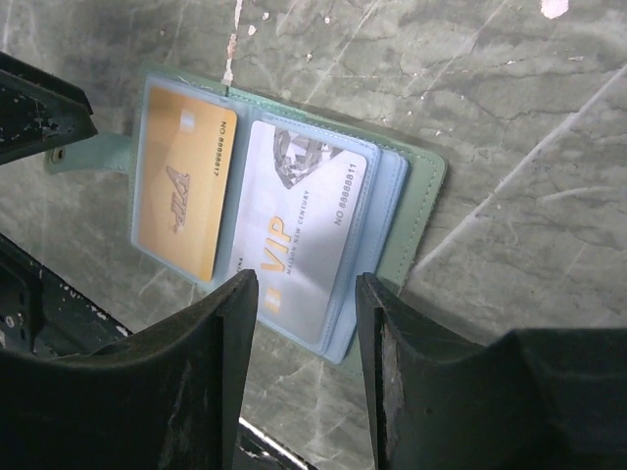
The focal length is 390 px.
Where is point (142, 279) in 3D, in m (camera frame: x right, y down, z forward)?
(-0.109, 0.029, 0.235)

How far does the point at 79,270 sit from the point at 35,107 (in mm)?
153

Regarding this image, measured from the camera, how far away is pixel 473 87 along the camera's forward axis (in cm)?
12.9

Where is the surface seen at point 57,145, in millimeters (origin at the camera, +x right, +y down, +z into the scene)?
(-108, -36, 156)

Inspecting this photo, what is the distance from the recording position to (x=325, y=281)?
0.537ft

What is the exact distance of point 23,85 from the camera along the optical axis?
0.464 ft

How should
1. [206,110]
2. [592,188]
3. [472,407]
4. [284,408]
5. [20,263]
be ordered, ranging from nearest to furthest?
1. [472,407]
2. [592,188]
3. [206,110]
4. [284,408]
5. [20,263]

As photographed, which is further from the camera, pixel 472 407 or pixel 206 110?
pixel 206 110

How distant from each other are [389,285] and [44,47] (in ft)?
0.811

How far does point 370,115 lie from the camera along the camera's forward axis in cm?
14.7

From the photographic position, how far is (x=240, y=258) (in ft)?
0.595

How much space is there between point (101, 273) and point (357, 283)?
191 millimetres

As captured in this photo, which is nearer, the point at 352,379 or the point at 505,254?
the point at 505,254

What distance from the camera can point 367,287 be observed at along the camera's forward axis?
12.6 centimetres

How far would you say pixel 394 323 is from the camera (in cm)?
9.1

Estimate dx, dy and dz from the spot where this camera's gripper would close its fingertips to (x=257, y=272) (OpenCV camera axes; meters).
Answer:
(-0.026, 0.002, 0.028)

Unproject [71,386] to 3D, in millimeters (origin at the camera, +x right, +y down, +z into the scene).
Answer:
(-30, 18, 45)

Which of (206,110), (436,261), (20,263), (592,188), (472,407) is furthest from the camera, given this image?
(20,263)

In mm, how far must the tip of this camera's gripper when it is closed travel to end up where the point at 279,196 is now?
37

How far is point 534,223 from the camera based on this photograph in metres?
0.129

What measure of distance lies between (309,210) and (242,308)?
4.9 centimetres

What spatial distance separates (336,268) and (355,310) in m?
0.020

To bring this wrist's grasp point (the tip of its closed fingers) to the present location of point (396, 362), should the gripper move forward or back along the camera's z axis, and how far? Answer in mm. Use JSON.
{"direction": "back", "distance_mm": 71}

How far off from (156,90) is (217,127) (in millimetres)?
42

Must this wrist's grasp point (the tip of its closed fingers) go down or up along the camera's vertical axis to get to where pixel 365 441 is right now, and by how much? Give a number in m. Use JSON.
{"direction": "down", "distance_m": 0.083}

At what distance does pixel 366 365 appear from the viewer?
0.131 m

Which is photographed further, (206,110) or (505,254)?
(206,110)
